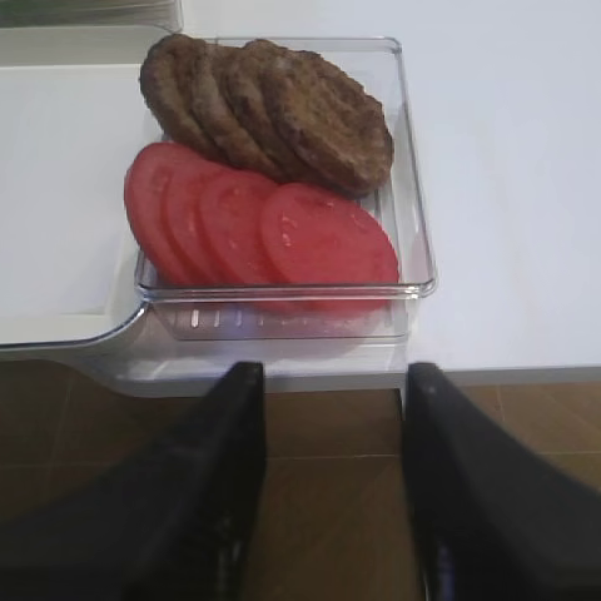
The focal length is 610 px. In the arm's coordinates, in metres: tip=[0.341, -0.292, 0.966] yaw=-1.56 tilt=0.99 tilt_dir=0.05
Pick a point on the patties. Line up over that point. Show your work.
Patties: at (273, 108)
Spot straight below the gripper: (354, 560)
Error right in the image ~ -0.036 m
Error up in the image ~ 0.202 m
Image right, in the arm's axes = (cos(yaw), sin(yaw)) = (cos(-1.56), sin(-1.56)) = (0.011, -1.000)
Image up, in the arm's axes = (-sin(yaw), cos(yaw)) = (1.000, 0.011)
Move = error right * image right + error up * image up = -0.036 * (0.011, -1.000) + 0.202 * (1.000, 0.011) = (0.202, 0.038) m
New position = tip + move = (0.341, -0.292) + (0.202, 0.038) = (0.543, -0.254) m
Distance to move = sqrt(0.202**2 + 0.038**2) = 0.206 m
Lined up to begin with (within 0.02 m)? 0.206 >= 0.02, so no
